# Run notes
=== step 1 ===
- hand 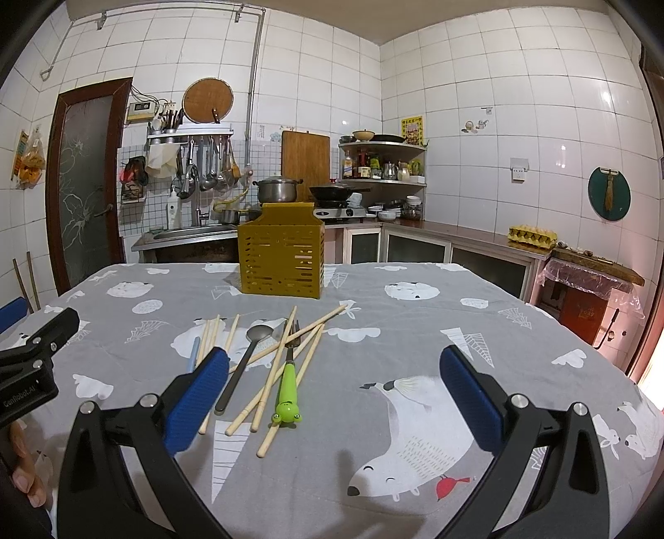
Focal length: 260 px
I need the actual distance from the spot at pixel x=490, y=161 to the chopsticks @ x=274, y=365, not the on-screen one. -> That's roughly 6.4ft.
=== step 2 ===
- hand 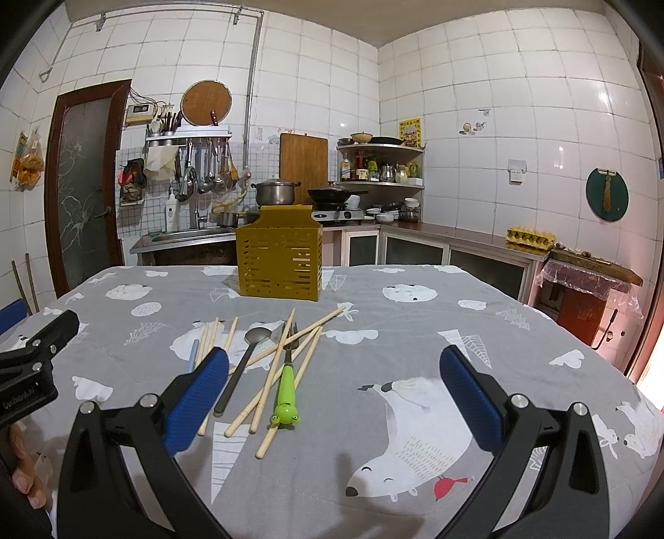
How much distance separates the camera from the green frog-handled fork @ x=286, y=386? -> It's roughly 0.7ft from the lens.
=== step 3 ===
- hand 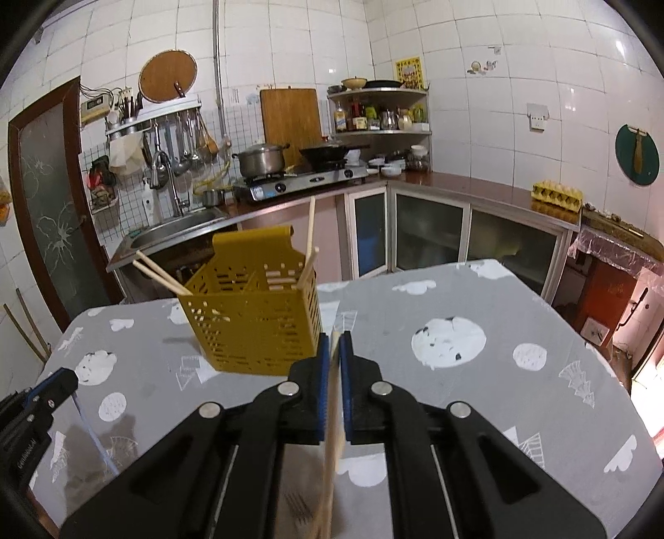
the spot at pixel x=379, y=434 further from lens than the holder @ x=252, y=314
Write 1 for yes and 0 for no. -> 0
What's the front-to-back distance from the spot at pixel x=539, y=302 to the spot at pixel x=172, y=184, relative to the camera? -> The spot at pixel x=172, y=184 is farther by 2.6ft.
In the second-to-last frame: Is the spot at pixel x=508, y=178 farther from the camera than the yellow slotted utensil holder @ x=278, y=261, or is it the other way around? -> The spot at pixel x=508, y=178.
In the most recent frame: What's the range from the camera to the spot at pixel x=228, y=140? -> Estimated at 4.2ft.
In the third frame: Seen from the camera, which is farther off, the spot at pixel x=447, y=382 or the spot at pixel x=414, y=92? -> The spot at pixel x=414, y=92 is further.
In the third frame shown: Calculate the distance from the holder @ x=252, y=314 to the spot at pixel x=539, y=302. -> roughly 1.5ft
